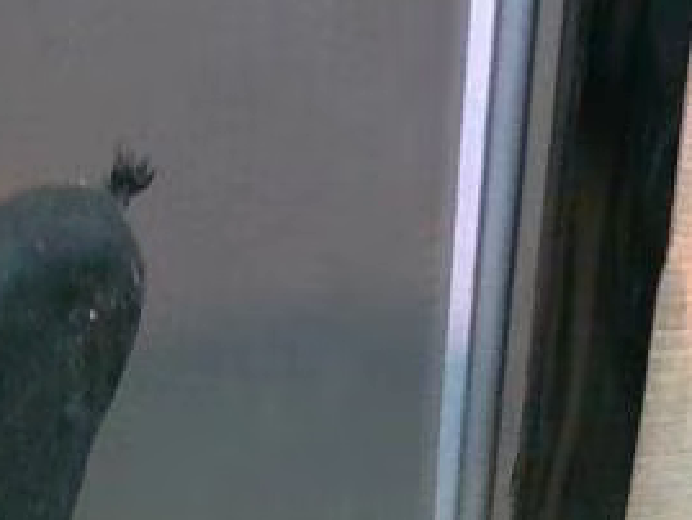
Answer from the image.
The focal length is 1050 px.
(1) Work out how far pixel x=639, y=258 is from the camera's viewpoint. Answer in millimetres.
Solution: about 134 mm
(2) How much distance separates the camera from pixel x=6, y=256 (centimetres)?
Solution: about 7.8 cm
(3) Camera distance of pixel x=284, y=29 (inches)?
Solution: about 5.1 in
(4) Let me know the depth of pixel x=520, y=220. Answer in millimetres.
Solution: about 139 mm
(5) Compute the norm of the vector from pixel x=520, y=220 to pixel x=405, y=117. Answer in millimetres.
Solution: about 21 mm
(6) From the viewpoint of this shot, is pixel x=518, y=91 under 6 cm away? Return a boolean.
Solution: false
